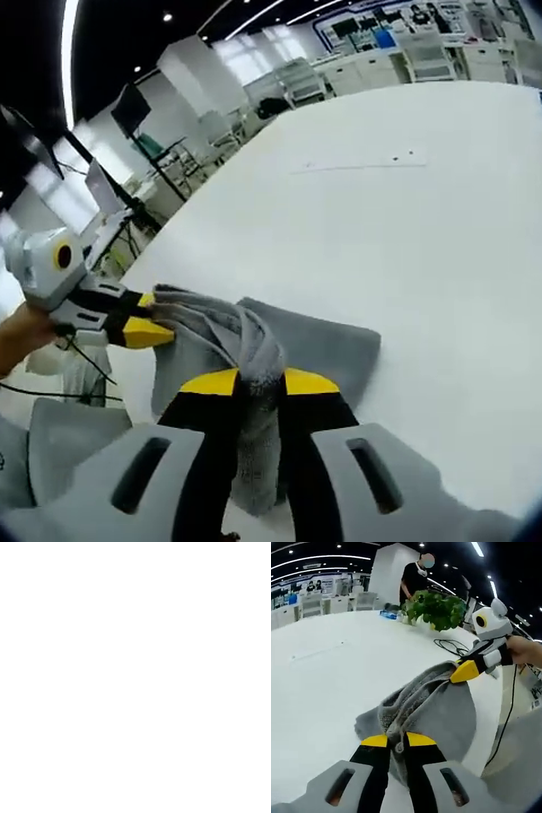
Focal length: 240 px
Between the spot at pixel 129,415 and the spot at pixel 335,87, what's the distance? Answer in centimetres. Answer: In the real scene, the spot at pixel 129,415 and the spot at pixel 335,87 are separated by 302 centimetres, point to point.
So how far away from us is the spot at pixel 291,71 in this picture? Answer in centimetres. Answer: The range from the camera to the spot at pixel 291,71 is 204 centimetres.
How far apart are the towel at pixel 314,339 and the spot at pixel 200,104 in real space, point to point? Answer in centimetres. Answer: The distance of the towel at pixel 314,339 from the spot at pixel 200,104 is about 476 centimetres.
